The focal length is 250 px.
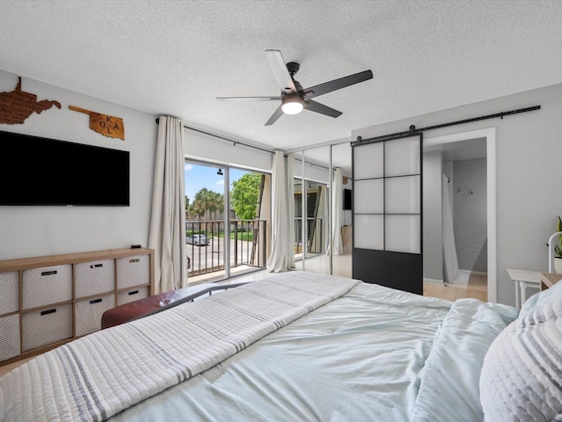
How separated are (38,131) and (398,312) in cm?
339

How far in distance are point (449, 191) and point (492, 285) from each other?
7.61 ft

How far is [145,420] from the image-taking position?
0.65m

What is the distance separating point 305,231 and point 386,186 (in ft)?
6.83

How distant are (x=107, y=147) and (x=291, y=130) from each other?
99.6 inches

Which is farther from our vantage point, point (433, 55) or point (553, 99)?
point (553, 99)

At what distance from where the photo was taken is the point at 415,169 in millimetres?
3467

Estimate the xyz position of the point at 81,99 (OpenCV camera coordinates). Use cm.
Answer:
(-215, -120, 263)

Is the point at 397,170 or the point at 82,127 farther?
the point at 397,170

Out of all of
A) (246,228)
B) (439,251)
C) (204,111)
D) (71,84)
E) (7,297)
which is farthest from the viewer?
(246,228)

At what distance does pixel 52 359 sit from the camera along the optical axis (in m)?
0.85

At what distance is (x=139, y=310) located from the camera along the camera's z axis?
1.86m

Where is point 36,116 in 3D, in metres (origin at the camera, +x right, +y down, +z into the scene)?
(-2.36, -0.91, 2.33)

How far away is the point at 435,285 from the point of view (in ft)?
13.6

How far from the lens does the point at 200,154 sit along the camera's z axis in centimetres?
382

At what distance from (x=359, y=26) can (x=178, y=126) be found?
2488 mm

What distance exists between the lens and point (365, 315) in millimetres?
1355

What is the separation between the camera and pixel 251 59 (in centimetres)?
210

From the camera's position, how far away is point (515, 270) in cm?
278

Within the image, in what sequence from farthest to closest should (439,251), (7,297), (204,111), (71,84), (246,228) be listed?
(246,228) → (439,251) → (204,111) → (71,84) → (7,297)

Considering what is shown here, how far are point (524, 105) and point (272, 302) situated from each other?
3.39m

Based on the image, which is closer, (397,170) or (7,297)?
(7,297)

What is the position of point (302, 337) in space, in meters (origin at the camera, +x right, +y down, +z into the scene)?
(0.09, 0.55, 1.12)
